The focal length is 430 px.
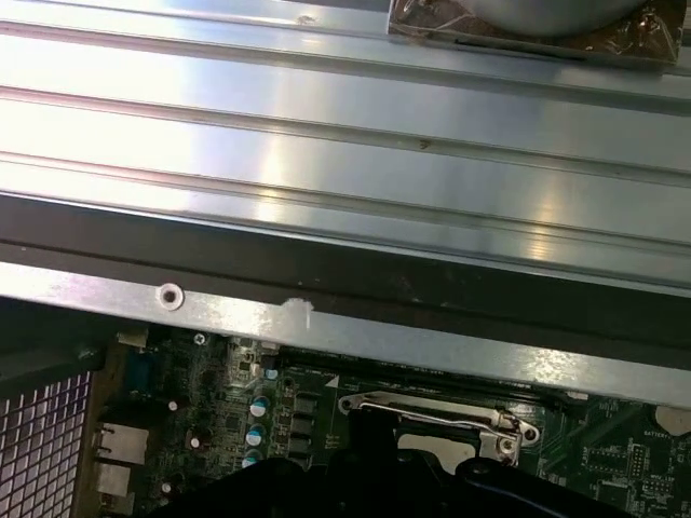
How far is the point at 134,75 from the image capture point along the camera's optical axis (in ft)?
0.815

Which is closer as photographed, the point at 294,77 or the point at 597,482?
the point at 597,482

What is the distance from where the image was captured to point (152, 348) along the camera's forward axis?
22.9 cm

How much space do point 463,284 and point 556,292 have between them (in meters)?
0.016

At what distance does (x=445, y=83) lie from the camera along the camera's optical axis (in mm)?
249

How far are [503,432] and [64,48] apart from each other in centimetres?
32.7

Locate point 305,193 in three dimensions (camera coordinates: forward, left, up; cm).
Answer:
(25.8, 2.3, 4.3)

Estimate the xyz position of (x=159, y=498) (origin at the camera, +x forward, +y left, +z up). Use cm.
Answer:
(22.2, 9.7, -12.2)

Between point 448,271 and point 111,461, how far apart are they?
0.678 ft

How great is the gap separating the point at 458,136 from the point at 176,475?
246 millimetres

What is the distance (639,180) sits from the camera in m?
0.243

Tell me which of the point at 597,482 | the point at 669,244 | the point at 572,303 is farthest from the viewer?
the point at 669,244

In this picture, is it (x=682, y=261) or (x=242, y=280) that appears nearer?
(x=242, y=280)

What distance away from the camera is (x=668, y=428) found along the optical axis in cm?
21.0

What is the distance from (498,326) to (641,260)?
0.215 m

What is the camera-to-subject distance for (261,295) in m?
0.076

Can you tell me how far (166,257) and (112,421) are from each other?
0.169m

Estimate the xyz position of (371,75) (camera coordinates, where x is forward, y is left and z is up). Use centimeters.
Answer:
(25.1, -1.7, 11.2)

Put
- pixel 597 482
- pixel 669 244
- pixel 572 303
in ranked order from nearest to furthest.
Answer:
1. pixel 572 303
2. pixel 597 482
3. pixel 669 244

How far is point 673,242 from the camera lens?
0.775 ft

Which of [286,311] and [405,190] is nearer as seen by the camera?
[286,311]

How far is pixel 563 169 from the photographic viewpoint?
24.6cm

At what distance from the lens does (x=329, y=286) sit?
2.89 inches
